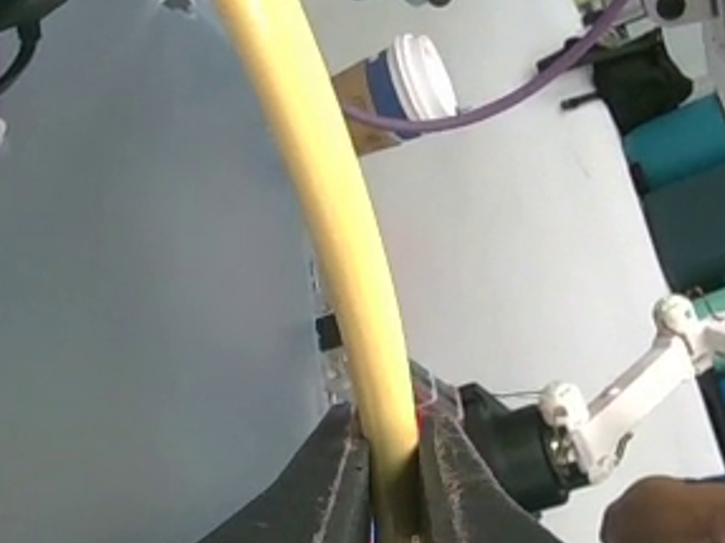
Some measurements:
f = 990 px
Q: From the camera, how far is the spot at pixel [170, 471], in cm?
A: The spot at pixel [170, 471] sits 55.7cm from the camera.
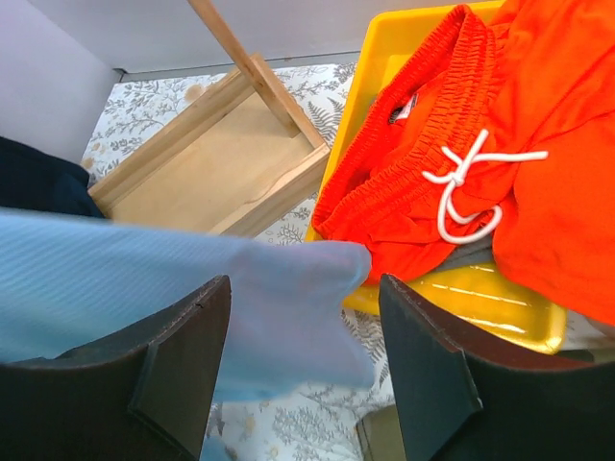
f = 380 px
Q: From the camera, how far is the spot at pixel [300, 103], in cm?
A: The spot at pixel [300, 103] sits 56.6cm from the camera.
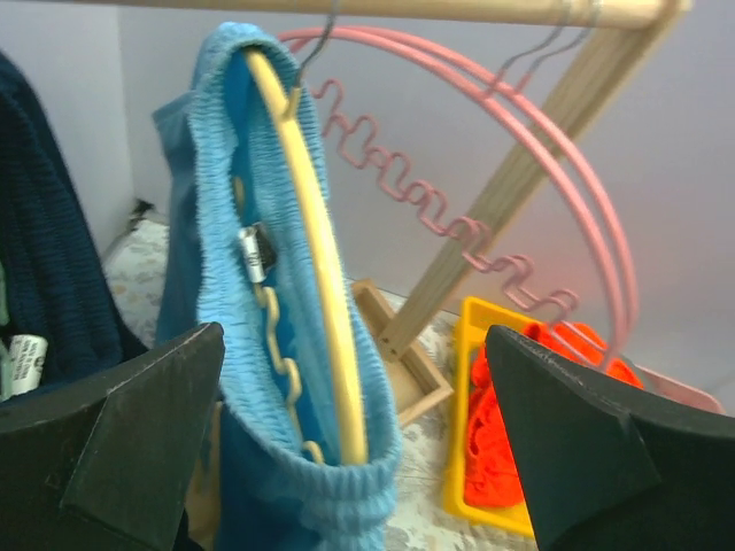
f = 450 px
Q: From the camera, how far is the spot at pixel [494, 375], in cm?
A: The spot at pixel [494, 375] sits 14.3cm from the camera.
